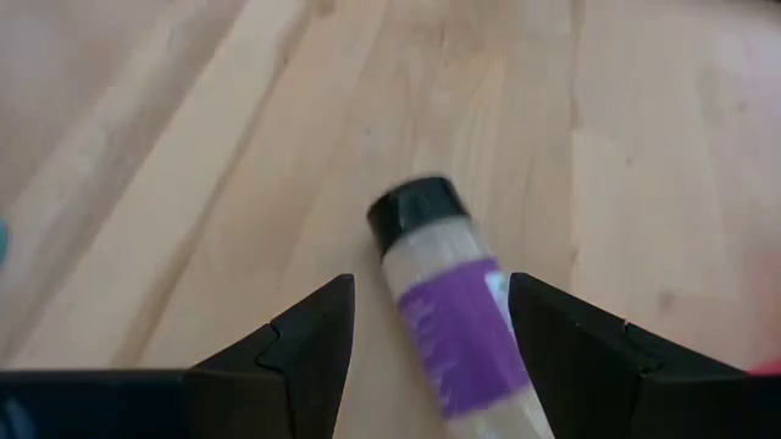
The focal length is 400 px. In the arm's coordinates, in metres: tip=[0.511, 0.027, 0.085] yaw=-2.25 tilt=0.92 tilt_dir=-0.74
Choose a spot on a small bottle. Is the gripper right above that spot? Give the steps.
Small bottle: pixel (446, 278)
Spot straight below the gripper: (400, 356)
Gap right in the picture ≈ 0.014 m
Gap up in the picture ≈ 0.021 m
Picture right, in the arm's axes = (cos(yaw), sin(yaw)) = (cos(-2.25), sin(-2.25)) = (-0.628, -0.778)
Picture up, in the arm's axes = (-sin(yaw), cos(yaw)) = (0.778, -0.628)
Move = gap right × picture right + gap up × picture up = 0.014 × (-0.628, -0.778) + 0.021 × (0.778, -0.628) = (0.008, -0.024) m
New position = tip + move = (0.511, 0.027) + (0.008, -0.024) = (0.519, 0.003) m
Length of the move = √(0.008² + (-0.024)²) = 0.025 m
Lined up (within 0.02 m)? 0.025 ≥ 0.02, so no
